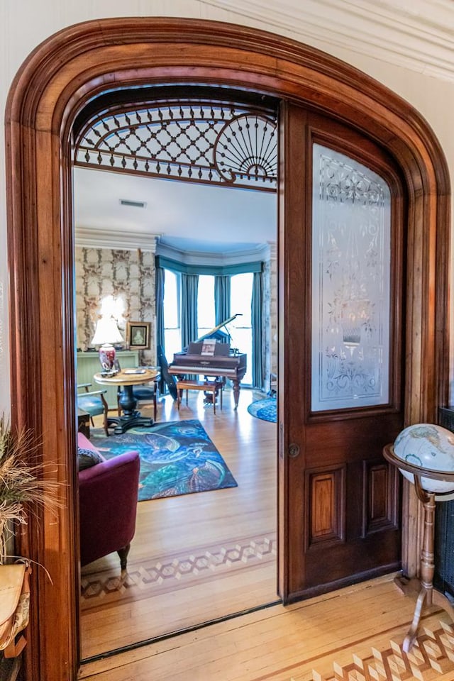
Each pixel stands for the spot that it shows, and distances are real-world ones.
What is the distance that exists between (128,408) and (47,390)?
3.98 metres

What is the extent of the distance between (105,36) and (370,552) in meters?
2.92

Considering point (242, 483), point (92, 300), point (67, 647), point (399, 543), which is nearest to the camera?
point (67, 647)

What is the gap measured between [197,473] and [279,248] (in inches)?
103

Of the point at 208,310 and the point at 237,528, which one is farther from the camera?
the point at 208,310

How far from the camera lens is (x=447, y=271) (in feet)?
6.19

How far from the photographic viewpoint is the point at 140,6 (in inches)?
52.6

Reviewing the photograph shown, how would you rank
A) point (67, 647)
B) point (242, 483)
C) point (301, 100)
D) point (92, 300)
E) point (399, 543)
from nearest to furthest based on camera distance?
1. point (67, 647)
2. point (301, 100)
3. point (399, 543)
4. point (242, 483)
5. point (92, 300)

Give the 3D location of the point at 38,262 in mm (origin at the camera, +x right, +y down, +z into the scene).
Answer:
(-730, -304, 1266)

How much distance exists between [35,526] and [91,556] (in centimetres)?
81

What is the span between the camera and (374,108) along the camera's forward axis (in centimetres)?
171

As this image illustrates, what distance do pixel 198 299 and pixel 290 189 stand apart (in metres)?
6.47

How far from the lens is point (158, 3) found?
1360 mm

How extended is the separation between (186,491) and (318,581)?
5.09ft

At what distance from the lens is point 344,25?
1625mm

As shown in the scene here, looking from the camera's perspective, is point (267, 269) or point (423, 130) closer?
point (423, 130)

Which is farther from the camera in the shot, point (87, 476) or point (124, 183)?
point (124, 183)

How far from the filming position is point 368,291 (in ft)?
6.50

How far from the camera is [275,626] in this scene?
5.51 ft

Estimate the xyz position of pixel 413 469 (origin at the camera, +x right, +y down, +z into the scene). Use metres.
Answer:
(0.85, 0.59, 1.49)

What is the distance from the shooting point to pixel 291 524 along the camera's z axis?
70.2 inches

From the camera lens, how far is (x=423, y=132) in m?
1.82

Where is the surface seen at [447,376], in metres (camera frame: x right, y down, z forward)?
(1.30, 0.21, 1.93)
